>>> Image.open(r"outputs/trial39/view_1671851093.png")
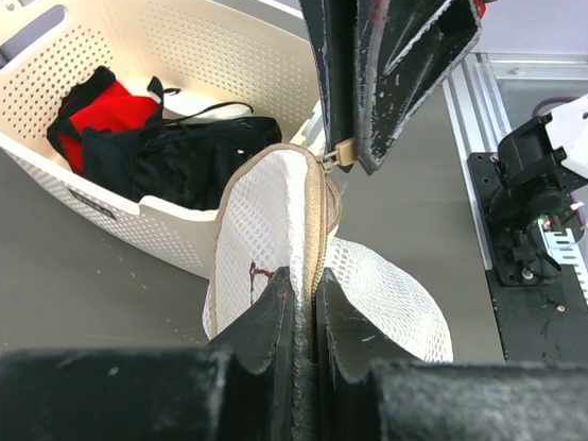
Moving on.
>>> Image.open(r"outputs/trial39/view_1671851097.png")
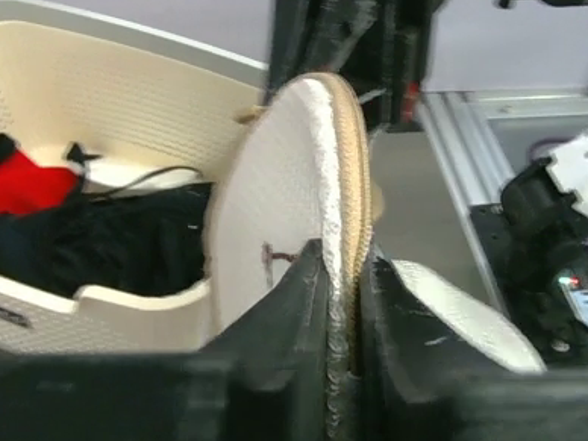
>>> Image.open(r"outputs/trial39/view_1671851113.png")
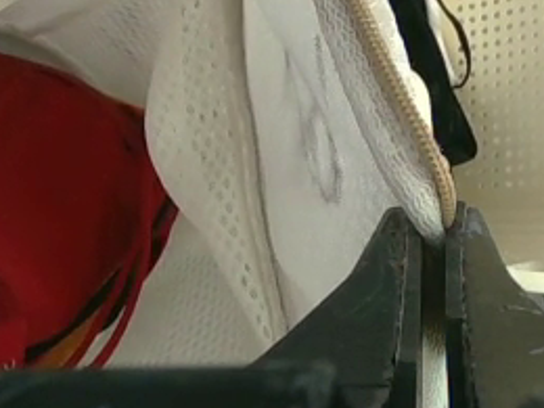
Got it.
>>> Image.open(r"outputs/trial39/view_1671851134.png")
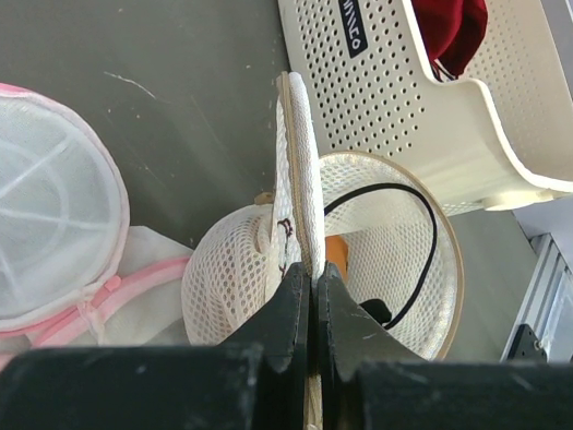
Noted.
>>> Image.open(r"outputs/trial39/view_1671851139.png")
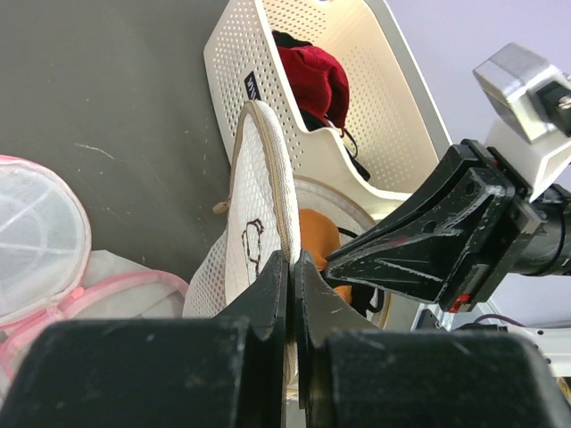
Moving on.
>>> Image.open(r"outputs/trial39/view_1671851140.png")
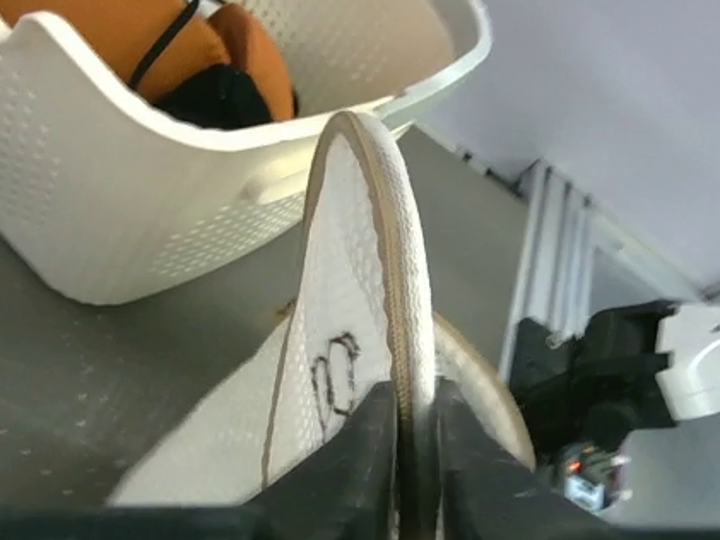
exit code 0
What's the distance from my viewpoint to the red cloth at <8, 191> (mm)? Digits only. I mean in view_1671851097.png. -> 598
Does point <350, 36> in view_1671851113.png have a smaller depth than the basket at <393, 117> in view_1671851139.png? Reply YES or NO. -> YES
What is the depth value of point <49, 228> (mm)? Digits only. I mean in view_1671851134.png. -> 263
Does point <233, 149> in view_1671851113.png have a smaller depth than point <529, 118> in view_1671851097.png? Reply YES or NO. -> YES
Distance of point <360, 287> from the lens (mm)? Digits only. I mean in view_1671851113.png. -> 103
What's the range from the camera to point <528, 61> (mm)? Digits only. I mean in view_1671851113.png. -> 538
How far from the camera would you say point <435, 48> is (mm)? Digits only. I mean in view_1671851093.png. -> 179
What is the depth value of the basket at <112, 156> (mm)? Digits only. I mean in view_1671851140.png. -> 281
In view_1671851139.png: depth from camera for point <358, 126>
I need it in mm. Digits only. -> 620
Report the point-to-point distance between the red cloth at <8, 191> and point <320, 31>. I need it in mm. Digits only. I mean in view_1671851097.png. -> 463
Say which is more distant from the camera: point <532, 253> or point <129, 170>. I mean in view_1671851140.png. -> point <532, 253>
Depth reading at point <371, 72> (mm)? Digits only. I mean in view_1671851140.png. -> 481
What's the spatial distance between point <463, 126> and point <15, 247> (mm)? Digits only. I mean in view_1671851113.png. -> 299
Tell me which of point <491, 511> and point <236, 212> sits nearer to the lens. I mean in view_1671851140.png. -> point <491, 511>
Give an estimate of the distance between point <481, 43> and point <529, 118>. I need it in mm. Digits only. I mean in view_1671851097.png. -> 129
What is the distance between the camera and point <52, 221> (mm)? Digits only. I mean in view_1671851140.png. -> 349
